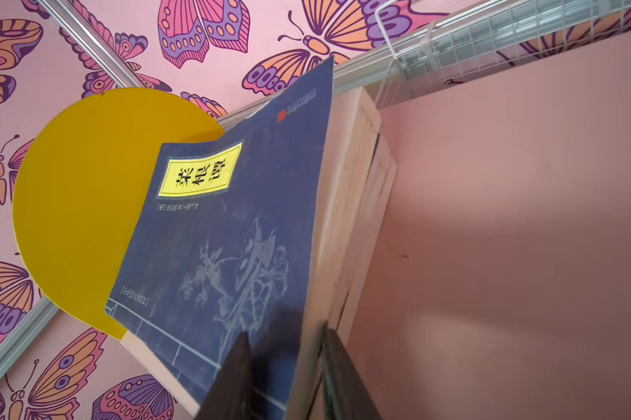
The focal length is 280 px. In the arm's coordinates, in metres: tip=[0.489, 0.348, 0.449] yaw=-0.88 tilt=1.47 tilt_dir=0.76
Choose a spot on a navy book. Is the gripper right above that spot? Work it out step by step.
Navy book: at (213, 273)
Going straight down, the gripper lands at: (282, 348)
Offset right in the picture ~ -0.030 m
Offset up in the picture ~ 0.037 m
Picture right, in the arm's axes = (cos(yaw), sin(yaw)) = (cos(-0.88), sin(-0.88)) = (0.637, -0.771)
Picture up, in the arm's axes = (-sin(yaw), cos(yaw)) = (0.771, 0.637)
Move = offset right * picture right + offset up * picture up = -0.030 * (0.637, -0.771) + 0.037 * (0.771, 0.637) = (0.009, 0.047) m
Goal = tip + move = (0.489, 0.348) + (0.009, 0.047) = (0.498, 0.395) m
Distance to move = sqrt(0.009**2 + 0.047**2) = 0.048 m
Lined up (within 0.02 m)? 0.048 >= 0.02, so no
